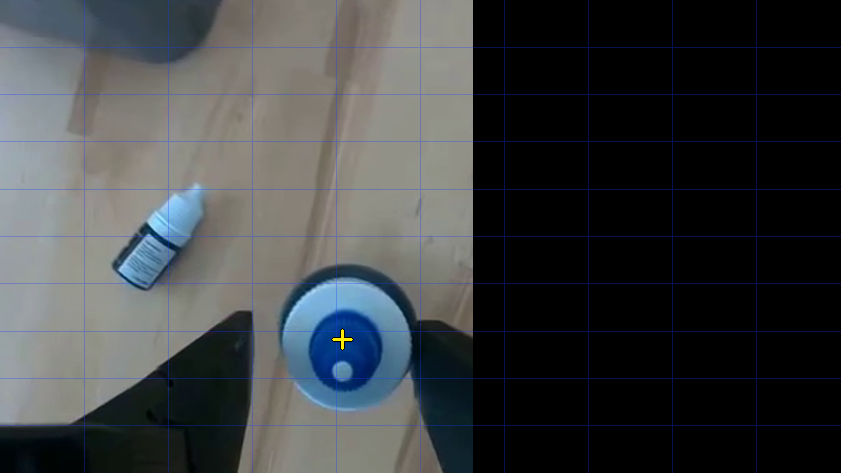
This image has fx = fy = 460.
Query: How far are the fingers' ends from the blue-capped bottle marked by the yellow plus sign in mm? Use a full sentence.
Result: The gap between the jaw tips and the blue-capped bottle marked by the yellow plus sign is about 12 mm.
